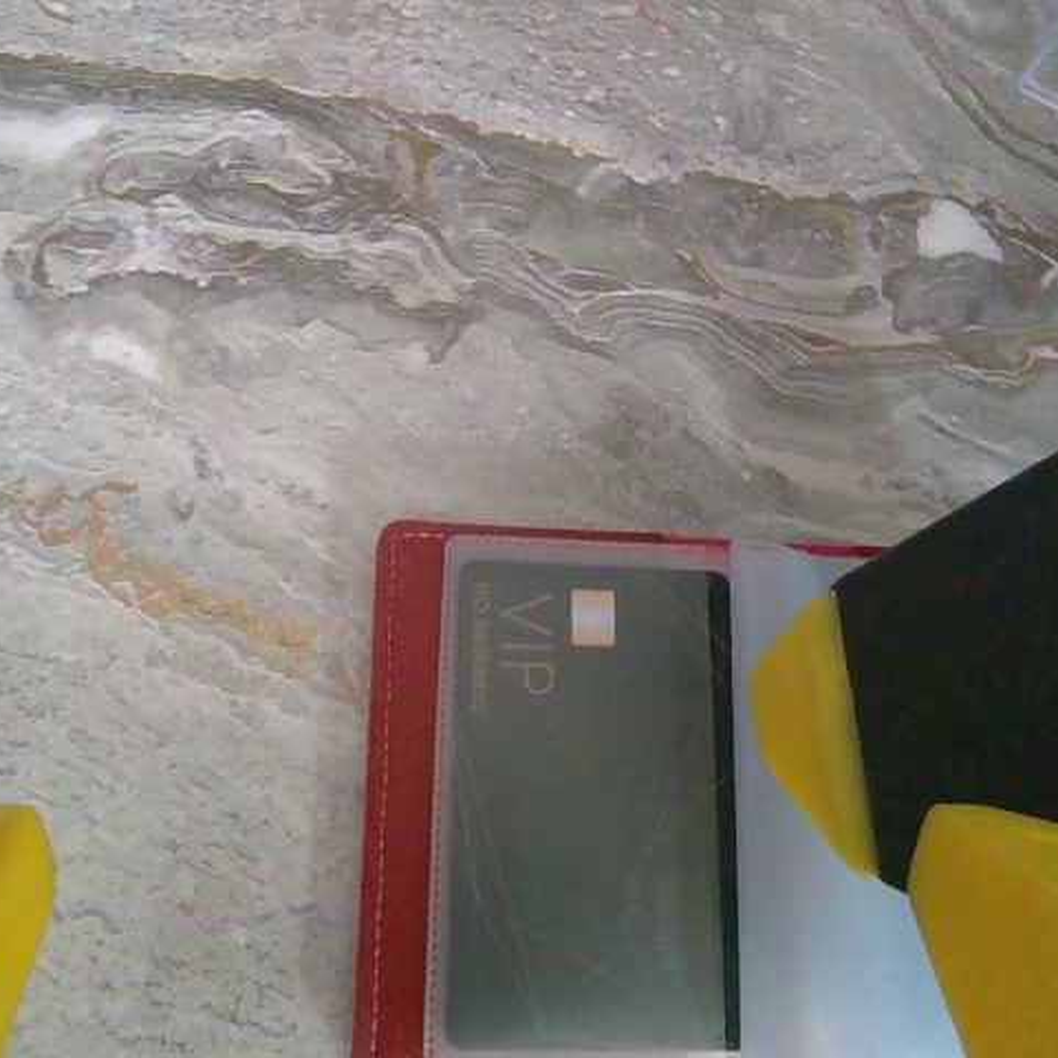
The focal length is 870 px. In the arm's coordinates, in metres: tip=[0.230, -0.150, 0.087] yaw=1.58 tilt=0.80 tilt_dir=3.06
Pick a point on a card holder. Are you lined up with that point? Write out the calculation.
Card holder: pixel (402, 772)
Spot straight below the gripper: (444, 850)
Error right in the picture ≈ -0.008 m
Error up in the picture ≈ 0.014 m
Picture right, in the arm's axes = (cos(yaw), sin(yaw)) = (cos(1.58), sin(1.58)) = (-0.009, 1.000)
Picture up, in the arm's axes = (-sin(yaw), cos(yaw)) = (-1.000, -0.009)
Move = error right × picture right + error up × picture up = -0.008 × (-0.009, 1.000) + 0.014 × (-1.000, -0.009) = (-0.014, -0.008) m
Goal = tip + move = (0.230, -0.150) + (-0.014, -0.008) = (0.216, -0.158) m
Length of the move = √((-0.014)² + (-0.008)²) = 0.016 m
Lined up (within 0.02 m)? 0.016 < 0.02, so yes
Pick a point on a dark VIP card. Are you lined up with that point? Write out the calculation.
Dark VIP card: pixel (591, 816)
Spot straight below the gripper: (444, 850)
Error right in the picture ≈ 0.028 m
Error up in the picture ≈ 0.006 m
Picture right, in the arm's axes = (cos(yaw), sin(yaw)) = (cos(1.58), sin(1.58)) = (-0.009, 1.000)
Picture up, in the arm's axes = (-sin(yaw), cos(yaw)) = (-1.000, -0.009)
Move = error right × picture right + error up × picture up = 0.028 × (-0.009, 1.000) + 0.006 × (-1.000, -0.009) = (-0.006, 0.028) m
Goal = tip + move = (0.230, -0.150) + (-0.006, 0.028) = (0.224, -0.122) m
Length of the move = √((-0.006)² + 0.028²) = 0.029 m
Lined up (within 0.02 m)? 0.029 ≥ 0.02, so no
